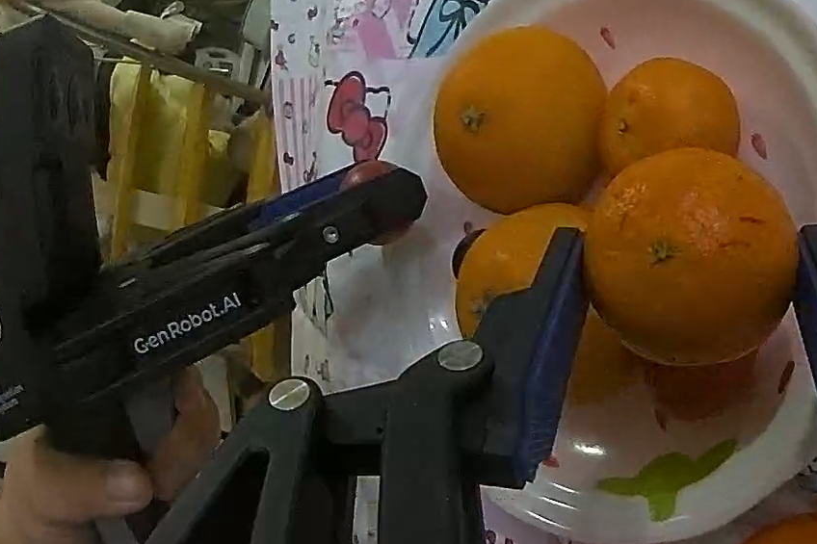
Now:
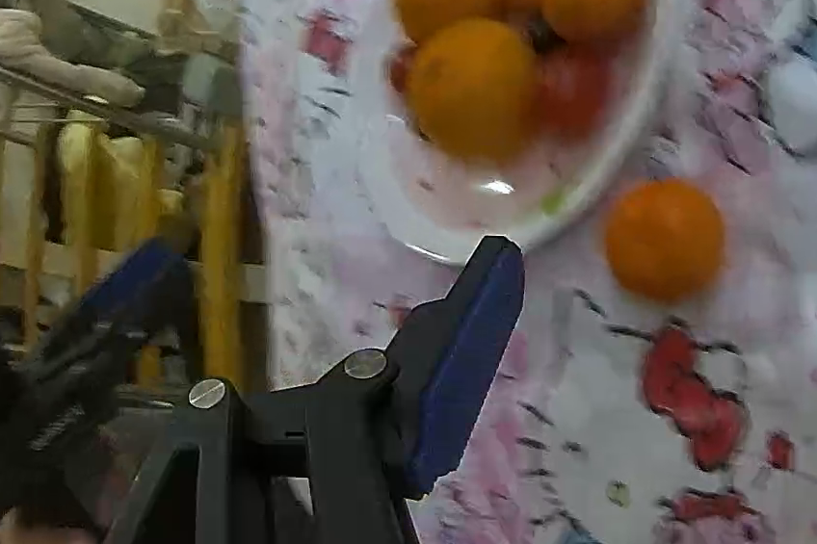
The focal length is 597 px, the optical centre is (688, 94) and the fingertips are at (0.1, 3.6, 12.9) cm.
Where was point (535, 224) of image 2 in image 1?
[628, 514]
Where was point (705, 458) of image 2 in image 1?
out of view
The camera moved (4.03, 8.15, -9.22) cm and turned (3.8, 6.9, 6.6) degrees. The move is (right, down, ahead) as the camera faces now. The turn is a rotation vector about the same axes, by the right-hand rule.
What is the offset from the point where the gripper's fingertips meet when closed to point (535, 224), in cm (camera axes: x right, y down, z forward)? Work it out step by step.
Same point in image 1: (628, 514)
Lens distortion: too large to triangulate
Depth ≈ 22.1 cm
Right of the camera ≈ -5.9 cm
Down from the camera ≈ 5.0 cm
Offset = (right, down, depth) - fingertips = (-5.9, 5.0, 22.1) - (0.1, 3.6, 12.9) = (-6.0, 1.4, 9.2) cm
Between the fingers? no
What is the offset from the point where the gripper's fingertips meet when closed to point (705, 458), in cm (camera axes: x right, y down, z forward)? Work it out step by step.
Same point in image 1: out of view, so can't triangulate
Depth ≈ 17.9 cm
Right of the camera ≈ 0.6 cm
Down from the camera ≈ 12.7 cm
Offset = (right, down, depth) - fingertips = (0.6, 12.7, 17.9) - (0.1, 3.6, 12.9) = (0.5, 9.1, 5.0) cm
Between the fingers? no
